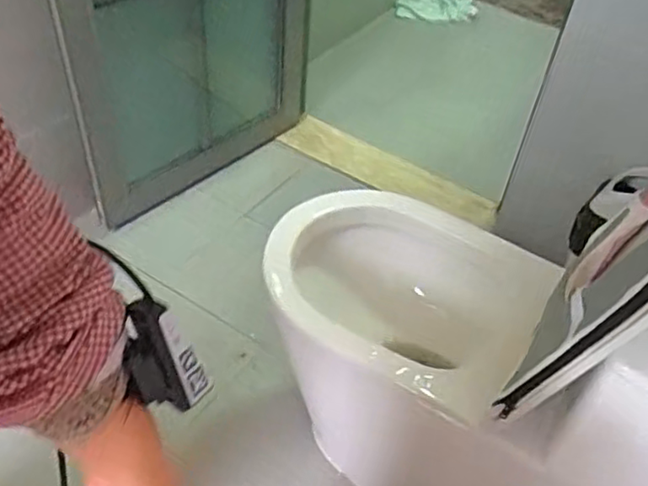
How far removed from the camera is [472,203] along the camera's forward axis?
5.754 feet

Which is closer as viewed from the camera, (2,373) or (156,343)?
(2,373)

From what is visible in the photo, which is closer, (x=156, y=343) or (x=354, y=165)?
(x=156, y=343)

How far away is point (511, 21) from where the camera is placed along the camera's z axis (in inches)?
90.51

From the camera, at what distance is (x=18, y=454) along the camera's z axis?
121.0cm

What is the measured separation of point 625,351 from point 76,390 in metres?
0.556

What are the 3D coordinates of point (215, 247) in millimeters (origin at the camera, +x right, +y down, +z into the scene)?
(-261, 12, 1599)

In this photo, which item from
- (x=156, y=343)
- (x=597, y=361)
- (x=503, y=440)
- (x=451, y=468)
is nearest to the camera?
(x=156, y=343)

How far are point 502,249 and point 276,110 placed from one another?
39.72 inches

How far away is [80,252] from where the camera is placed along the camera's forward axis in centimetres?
35.6

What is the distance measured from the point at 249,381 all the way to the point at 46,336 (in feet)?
3.264

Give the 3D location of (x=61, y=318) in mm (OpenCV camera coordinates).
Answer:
(-133, 39, 336)

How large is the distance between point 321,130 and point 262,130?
178mm

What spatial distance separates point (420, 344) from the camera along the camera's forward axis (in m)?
1.128

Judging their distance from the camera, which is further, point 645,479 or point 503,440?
point 503,440

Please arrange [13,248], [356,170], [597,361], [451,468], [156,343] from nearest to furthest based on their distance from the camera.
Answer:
1. [13,248]
2. [156,343]
3. [597,361]
4. [451,468]
5. [356,170]

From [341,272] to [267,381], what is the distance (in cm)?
29.8

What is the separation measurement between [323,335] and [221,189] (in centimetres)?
90.8

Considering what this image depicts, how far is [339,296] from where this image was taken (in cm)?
115.2

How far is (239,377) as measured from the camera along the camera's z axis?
1.302m

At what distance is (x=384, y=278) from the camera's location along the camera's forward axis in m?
1.151

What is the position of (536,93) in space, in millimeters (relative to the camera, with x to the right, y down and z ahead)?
(658, -461, 2099)

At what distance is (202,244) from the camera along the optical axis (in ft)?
5.256
